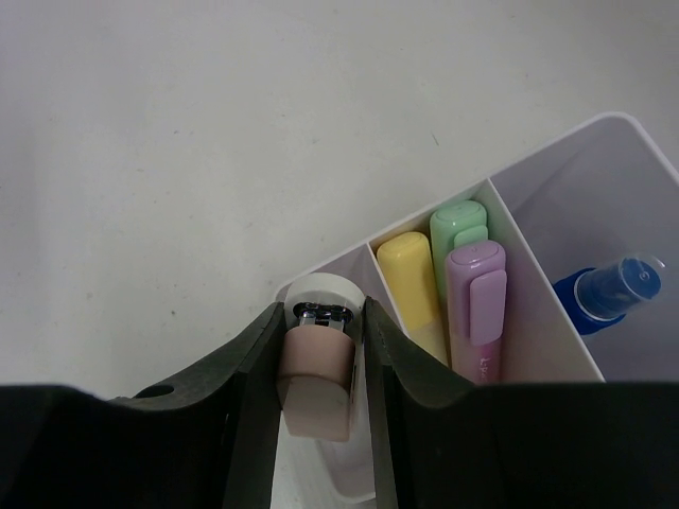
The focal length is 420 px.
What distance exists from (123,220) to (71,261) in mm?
42

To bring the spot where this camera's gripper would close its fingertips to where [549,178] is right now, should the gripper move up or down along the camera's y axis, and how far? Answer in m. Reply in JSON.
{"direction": "up", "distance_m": 0.053}

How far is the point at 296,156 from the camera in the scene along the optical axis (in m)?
0.300

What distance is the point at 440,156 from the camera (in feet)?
0.982

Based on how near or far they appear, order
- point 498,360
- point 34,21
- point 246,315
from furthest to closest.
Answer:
point 34,21
point 246,315
point 498,360

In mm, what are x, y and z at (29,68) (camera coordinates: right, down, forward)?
(-250, -151, 332)

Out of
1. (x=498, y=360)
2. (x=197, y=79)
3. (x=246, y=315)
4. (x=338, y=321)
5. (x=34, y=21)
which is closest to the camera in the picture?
(x=338, y=321)

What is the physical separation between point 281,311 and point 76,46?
0.342 m

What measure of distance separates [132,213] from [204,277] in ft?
0.235

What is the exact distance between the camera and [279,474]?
0.202ft

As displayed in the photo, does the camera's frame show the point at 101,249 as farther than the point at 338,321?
Yes

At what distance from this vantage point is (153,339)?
0.253 metres

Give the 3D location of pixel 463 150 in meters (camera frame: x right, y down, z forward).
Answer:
(0.088, -0.077, 0.301)

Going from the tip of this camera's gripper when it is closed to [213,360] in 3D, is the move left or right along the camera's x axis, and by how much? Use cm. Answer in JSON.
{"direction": "left", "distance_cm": 2.3}

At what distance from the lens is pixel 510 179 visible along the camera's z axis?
169mm

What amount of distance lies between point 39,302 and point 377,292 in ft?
0.728

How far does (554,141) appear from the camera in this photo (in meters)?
0.155

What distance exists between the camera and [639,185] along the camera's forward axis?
5.88 inches

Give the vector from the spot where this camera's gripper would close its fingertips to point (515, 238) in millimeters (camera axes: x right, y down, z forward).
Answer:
(69, -26, 6)

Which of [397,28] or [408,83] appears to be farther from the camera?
[397,28]

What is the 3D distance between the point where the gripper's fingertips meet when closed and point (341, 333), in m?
0.038

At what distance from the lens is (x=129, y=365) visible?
0.811 feet

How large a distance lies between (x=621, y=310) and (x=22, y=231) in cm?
34.1

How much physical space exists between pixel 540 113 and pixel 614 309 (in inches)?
8.74

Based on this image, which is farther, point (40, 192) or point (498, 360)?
point (40, 192)

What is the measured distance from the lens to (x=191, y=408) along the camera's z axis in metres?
0.033

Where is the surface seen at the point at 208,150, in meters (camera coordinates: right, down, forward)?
(-0.096, -0.078, 0.302)
